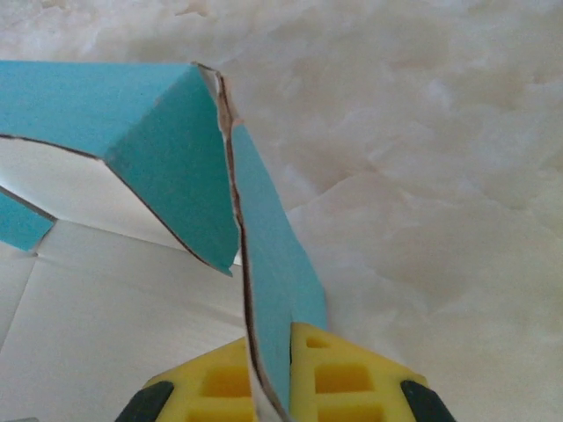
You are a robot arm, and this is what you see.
1. Distance of the spot at (306, 337) from the lens?
8.3 centimetres
2. From this vantage point, how far off is the spot at (537, 367)?
13.5 centimetres
3. The spot at (117, 302) is it farther from camera than the spot at (443, 217)?
Yes
4. Under 8 centimetres from the camera, the spot at (484, 372)?
No
5. Judging by depth only, is the spot at (171, 286) nearer to the viewer than the spot at (426, 297)?
No
